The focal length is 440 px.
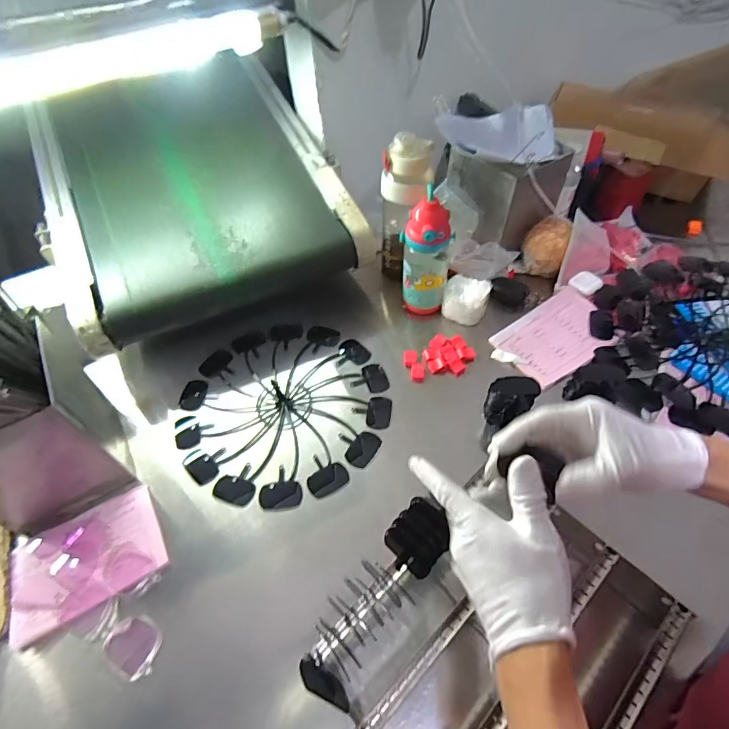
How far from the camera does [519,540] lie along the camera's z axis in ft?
1.061

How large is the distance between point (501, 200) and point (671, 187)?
44.3cm

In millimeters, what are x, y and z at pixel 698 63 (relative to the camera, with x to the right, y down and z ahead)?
(1023, -923, 1335)

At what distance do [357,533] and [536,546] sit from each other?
0.288m

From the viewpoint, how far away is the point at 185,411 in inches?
27.03

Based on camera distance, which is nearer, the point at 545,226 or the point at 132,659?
the point at 132,659

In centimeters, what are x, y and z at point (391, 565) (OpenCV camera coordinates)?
(2.9, 21.9, 47.5)

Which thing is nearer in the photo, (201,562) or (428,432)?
(428,432)

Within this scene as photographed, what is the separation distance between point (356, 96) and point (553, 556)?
84.7 cm

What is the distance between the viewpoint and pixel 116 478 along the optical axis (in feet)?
1.986

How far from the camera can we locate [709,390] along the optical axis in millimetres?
641

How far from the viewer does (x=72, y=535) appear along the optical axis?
565mm

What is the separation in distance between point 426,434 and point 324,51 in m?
0.678

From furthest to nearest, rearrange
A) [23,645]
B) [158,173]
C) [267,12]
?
[158,173] → [267,12] → [23,645]

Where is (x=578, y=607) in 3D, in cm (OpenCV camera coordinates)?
(21.6, 24.6, 44.1)

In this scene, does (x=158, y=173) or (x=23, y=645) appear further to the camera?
(x=158, y=173)

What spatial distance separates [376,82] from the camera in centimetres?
83.3

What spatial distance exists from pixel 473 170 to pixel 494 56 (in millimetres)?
317

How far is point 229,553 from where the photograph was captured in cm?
76.0

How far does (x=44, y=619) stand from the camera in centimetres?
50.5

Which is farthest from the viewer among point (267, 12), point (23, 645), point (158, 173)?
point (158, 173)

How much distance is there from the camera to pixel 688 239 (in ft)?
2.899

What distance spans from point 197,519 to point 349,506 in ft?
1.090
